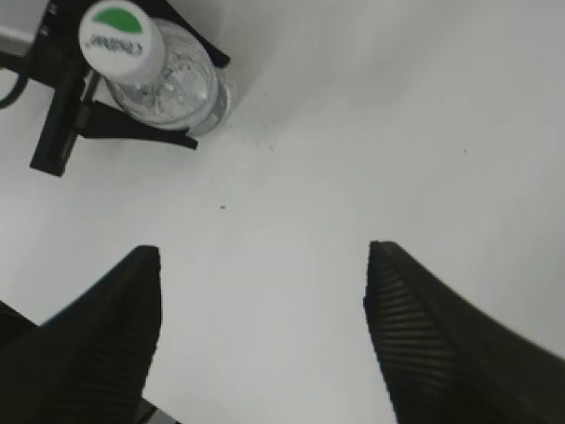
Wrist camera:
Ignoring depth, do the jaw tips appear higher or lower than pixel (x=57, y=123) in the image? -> Lower.
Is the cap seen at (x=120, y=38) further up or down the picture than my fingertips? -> Up.
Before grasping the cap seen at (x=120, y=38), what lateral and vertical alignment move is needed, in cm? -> Left 6 centimeters / up 5 centimeters.
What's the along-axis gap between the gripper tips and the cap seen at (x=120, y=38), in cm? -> 10 centimeters.
